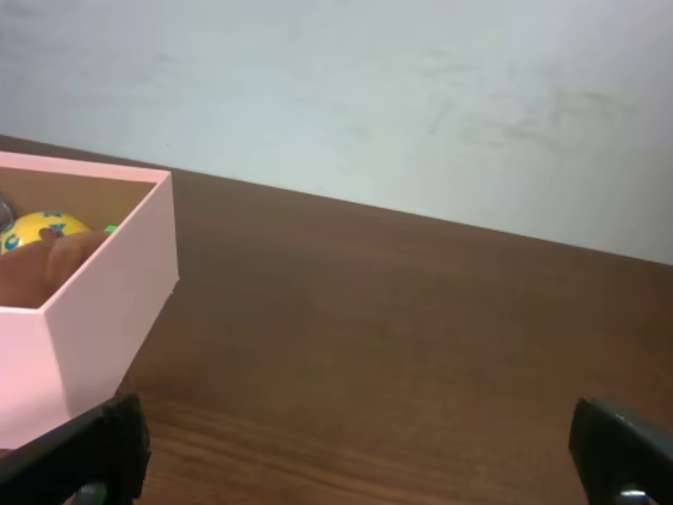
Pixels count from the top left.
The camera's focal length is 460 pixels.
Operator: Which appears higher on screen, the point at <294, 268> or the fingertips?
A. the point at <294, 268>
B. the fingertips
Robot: A
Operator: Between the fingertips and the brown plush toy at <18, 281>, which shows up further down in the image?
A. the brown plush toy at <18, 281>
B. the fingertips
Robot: B
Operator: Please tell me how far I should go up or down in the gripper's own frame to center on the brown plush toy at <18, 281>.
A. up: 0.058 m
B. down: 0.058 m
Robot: B
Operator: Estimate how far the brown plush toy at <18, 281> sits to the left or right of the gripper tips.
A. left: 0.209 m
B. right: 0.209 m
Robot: A
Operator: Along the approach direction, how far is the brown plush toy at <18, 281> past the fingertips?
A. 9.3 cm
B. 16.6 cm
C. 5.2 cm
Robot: B
